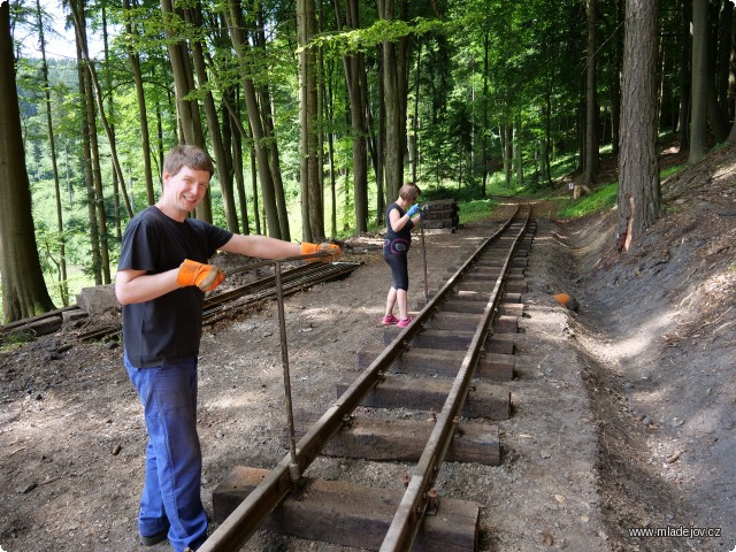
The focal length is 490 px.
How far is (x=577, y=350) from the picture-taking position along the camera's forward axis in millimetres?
5711

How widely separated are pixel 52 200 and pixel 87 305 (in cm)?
5926

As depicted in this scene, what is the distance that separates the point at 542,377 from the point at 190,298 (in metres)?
3.62

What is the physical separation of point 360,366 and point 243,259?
7.22 metres

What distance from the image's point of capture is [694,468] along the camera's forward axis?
3576 mm

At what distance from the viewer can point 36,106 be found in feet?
75.6

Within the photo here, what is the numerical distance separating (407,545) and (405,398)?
6.26 feet

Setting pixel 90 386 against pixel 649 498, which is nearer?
pixel 649 498

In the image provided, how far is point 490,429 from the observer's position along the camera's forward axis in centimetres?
367

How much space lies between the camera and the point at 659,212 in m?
9.16

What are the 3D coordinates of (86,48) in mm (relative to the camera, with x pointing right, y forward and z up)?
(-9603, 16812, 7757)

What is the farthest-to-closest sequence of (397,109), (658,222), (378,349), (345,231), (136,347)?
1. (345,231)
2. (397,109)
3. (658,222)
4. (378,349)
5. (136,347)

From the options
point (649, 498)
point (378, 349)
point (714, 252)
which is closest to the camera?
point (649, 498)

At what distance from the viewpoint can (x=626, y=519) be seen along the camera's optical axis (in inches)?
116

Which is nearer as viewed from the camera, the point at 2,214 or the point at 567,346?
the point at 567,346

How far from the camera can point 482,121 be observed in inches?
1310

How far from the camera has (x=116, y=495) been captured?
344 cm

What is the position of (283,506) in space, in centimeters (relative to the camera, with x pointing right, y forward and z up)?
(-50, 291, -136)

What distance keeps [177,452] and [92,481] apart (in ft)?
4.61

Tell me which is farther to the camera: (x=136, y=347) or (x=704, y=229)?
(x=704, y=229)

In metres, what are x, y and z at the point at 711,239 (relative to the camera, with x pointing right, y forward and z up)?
(4.89, 7.02, 0.52)

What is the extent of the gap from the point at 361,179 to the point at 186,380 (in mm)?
18030

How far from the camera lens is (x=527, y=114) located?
1371 inches
